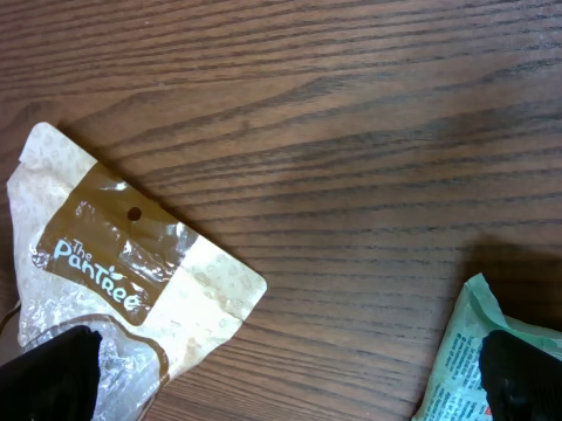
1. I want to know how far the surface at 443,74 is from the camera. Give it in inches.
5.4 in
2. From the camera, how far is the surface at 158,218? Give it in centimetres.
20.6 cm
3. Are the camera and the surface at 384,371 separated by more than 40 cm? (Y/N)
N
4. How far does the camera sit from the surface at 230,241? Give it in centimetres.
20.0 cm
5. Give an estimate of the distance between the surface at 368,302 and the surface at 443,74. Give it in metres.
0.103 m
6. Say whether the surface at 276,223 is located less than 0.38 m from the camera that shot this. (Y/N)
Y
